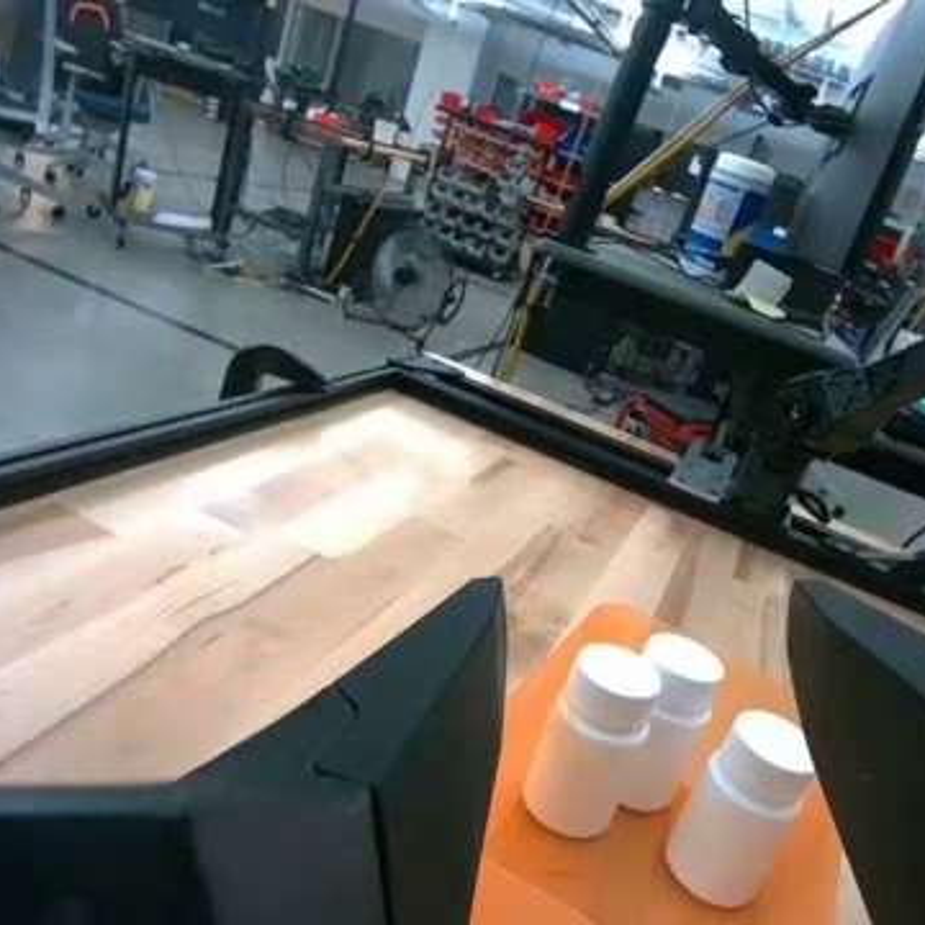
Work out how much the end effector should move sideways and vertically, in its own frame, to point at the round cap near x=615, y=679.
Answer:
To center the round cap near x=615, y=679 on the tool axis, the gripper moves 0.5 cm to the right and 13.3 cm down.
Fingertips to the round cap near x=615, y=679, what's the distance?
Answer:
Around 22.5 cm, I'd say.
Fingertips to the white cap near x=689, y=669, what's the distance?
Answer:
Around 25.3 cm, I'd say.
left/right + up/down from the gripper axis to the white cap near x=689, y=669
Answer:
You'd move 3.8 cm to the right and 14.3 cm down.
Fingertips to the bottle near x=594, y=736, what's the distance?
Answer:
Around 22.8 cm, I'd say.
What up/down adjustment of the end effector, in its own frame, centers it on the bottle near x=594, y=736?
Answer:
The TCP, moving up or down in the gripper's own frame to center on the bottle near x=594, y=736, needs to go 15.1 cm down.
